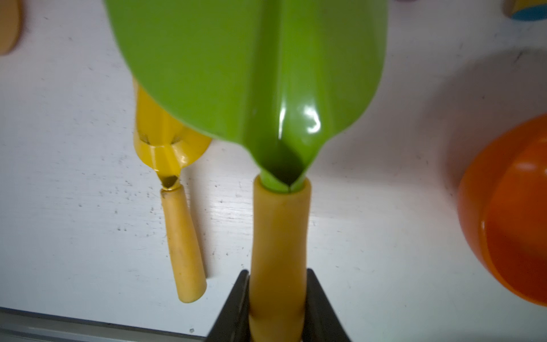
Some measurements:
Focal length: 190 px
Q1. which is deeper the pointed yellow shovel at (169, 145) or the wooden handle at (187, 262)
Answer in a sentence.
A1. Between the wooden handle at (187, 262) and the pointed yellow shovel at (169, 145), the one that lies farther from the camera is the wooden handle.

Q2. Estimate the actual length of the wooden handle at (187, 262). In cm, please. Answer in a sentence.
A2. The actual length of the wooden handle at (187, 262) is close to 10 cm.

